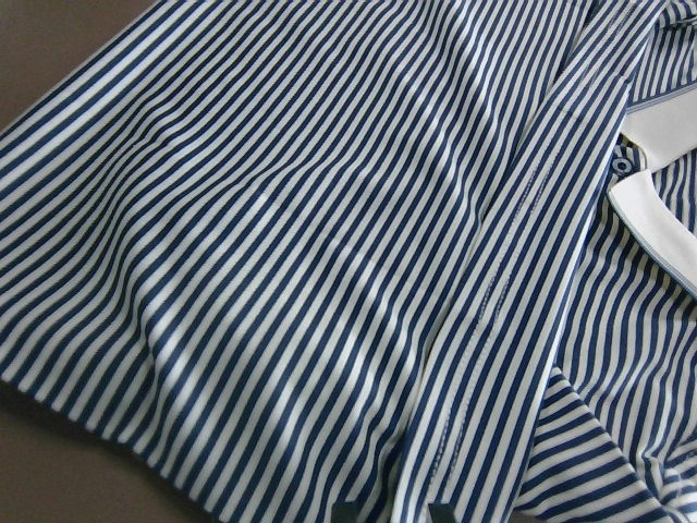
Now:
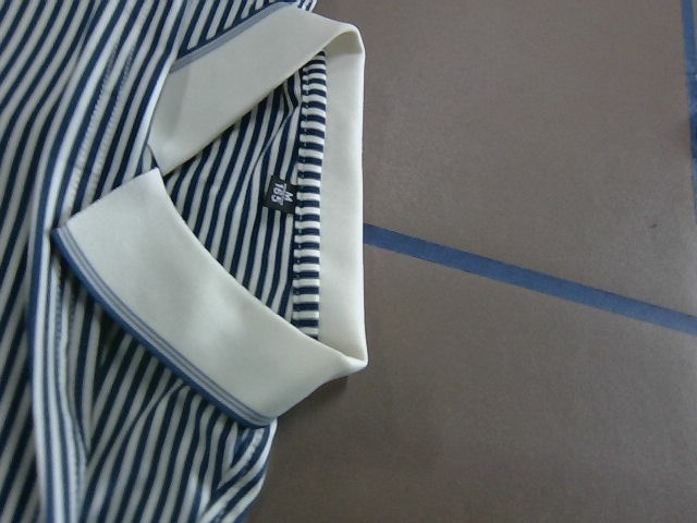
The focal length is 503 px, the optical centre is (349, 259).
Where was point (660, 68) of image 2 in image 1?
out of view
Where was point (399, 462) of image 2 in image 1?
out of view
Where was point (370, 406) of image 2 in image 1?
out of view
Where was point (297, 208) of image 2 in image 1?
out of view
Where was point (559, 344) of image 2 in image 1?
out of view
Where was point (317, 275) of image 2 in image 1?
out of view
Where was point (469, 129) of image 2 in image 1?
out of view
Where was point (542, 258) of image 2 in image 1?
out of view
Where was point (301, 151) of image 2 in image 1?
out of view
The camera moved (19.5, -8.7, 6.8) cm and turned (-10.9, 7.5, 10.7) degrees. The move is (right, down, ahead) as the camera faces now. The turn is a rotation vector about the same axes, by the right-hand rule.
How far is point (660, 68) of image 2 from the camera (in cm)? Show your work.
In image 1: out of view, so can't triangulate
Depth by eye ≈ 32.2 cm
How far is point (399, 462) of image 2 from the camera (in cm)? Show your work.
In image 1: out of view, so can't triangulate
Depth by eye ≈ 20.5 cm
